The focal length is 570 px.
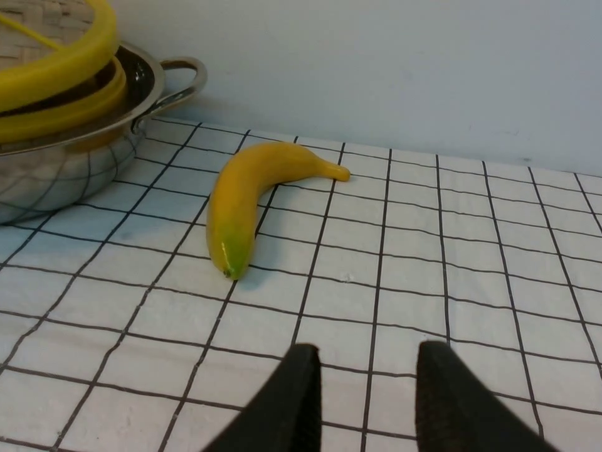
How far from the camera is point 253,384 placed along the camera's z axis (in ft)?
1.042

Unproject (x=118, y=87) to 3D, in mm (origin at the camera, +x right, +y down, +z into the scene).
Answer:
(-138, -105, 451)

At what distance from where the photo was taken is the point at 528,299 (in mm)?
392

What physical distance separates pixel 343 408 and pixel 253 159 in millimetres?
226

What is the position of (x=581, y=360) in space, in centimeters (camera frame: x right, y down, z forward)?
(17.7, 8.5, 34.6)

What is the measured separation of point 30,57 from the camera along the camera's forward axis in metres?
0.492

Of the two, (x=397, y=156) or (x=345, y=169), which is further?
(x=397, y=156)

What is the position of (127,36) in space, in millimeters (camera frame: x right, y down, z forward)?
(-163, -179, 562)

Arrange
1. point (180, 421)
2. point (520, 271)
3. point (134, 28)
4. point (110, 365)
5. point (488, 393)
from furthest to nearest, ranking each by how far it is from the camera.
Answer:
1. point (134, 28)
2. point (520, 271)
3. point (110, 365)
4. point (180, 421)
5. point (488, 393)

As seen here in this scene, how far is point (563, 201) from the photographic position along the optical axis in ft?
1.678

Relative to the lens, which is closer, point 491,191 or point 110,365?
point 110,365

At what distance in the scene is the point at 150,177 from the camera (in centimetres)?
49.1

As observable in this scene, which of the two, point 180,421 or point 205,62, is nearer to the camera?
point 180,421

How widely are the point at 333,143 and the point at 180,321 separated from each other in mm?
283

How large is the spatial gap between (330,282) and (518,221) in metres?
0.191

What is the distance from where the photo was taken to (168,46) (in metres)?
0.559

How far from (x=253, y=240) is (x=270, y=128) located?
0.219 meters

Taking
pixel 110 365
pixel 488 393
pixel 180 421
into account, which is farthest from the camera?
pixel 110 365

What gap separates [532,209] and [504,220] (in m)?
0.040

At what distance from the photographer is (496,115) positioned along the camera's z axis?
0.545 m

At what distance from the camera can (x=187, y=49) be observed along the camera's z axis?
0.558 metres

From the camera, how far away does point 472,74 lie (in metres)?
0.526

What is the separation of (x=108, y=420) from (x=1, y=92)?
20.8cm
